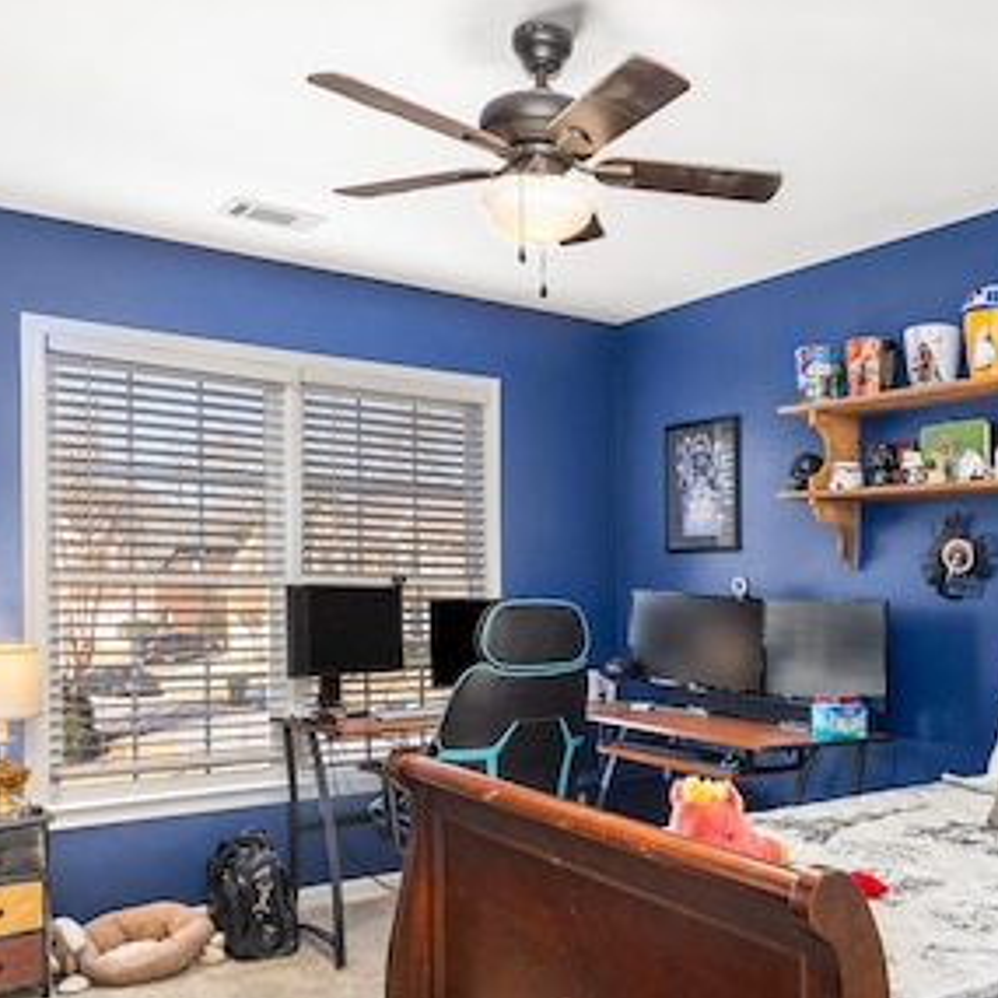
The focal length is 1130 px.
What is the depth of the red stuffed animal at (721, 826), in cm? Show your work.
Edges: (668, 818), (789, 854)
Physical span ≈ 22.2 cm
Span in the image = √((789 − 668)² + (854 − 818)²) = 126 px
Distance = focal length × physical span / span in the image = 1130 × 22.2 / 126 = 199.1 cm
